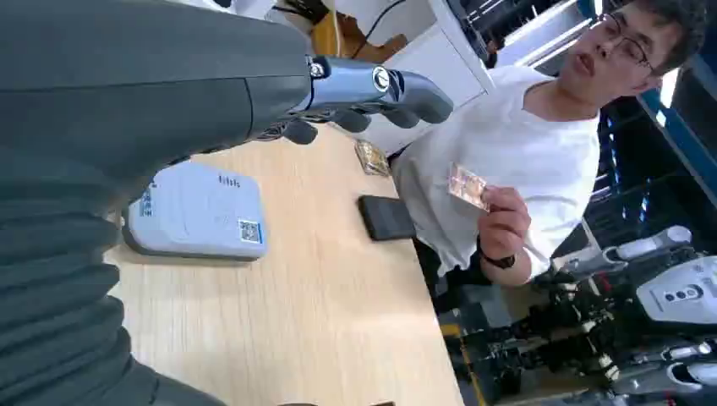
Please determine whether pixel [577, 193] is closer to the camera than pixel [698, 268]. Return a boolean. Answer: True
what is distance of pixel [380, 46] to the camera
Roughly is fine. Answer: 0.8 m.
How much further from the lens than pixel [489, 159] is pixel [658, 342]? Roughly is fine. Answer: 0.8 m.
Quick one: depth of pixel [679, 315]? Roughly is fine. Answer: 1.5 m.
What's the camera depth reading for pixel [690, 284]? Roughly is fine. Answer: 1.5 m.
